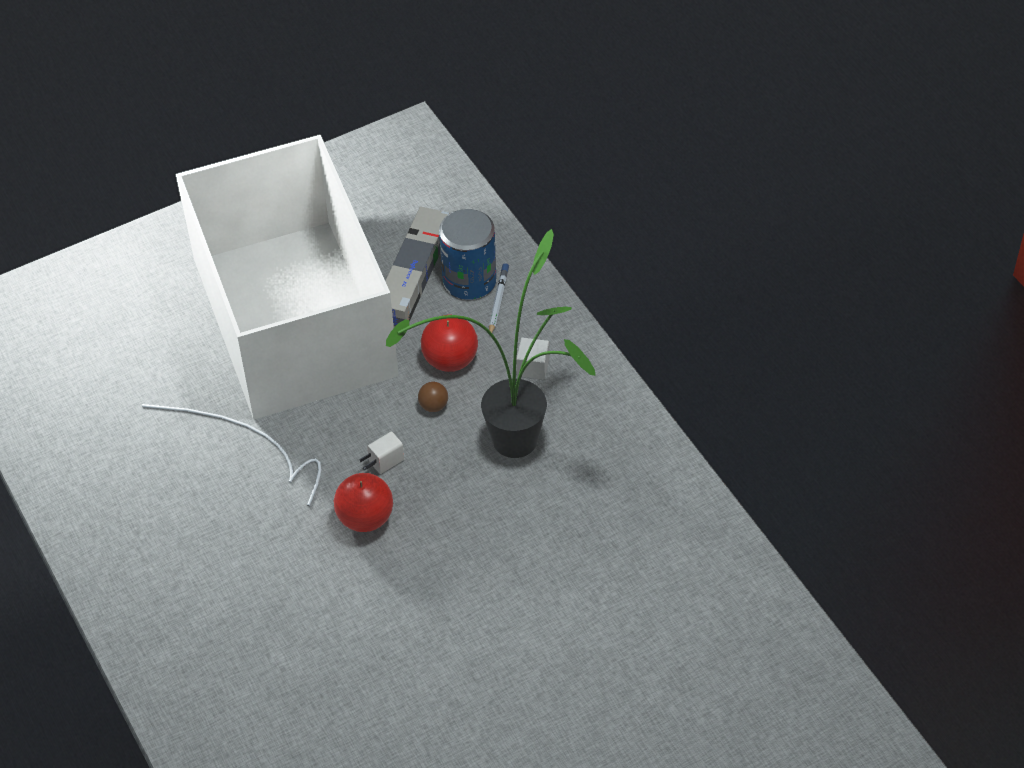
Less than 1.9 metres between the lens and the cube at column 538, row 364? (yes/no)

No

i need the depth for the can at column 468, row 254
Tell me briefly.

2.76 metres.

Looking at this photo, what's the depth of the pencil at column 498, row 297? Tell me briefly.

2.82 metres, roughly.

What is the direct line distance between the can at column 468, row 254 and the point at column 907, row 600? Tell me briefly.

Looks like 1.06 metres.

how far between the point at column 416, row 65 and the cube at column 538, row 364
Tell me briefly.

1.58 metres

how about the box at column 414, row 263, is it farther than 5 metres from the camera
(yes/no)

No

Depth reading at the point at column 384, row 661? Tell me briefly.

That's 2.49 metres.

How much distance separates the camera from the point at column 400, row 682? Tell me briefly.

The depth is 2.47 metres.

